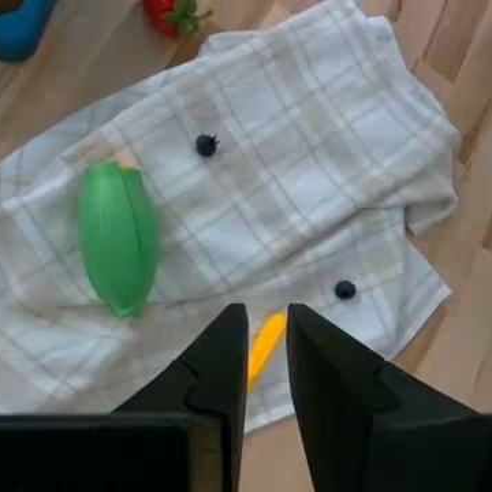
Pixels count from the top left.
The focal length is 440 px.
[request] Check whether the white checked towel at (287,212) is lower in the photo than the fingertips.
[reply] No
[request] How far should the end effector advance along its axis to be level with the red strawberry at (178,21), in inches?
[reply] 10.1 in
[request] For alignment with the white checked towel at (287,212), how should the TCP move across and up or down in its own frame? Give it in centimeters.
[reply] Right: 2.8 cm / down: 3.0 cm
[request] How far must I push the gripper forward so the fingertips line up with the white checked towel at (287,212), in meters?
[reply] 0.218 m
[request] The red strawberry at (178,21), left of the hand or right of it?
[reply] Left
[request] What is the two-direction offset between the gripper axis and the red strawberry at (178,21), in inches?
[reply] Left: 2.0 in / up: 4.0 in
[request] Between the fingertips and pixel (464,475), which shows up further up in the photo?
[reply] The fingertips
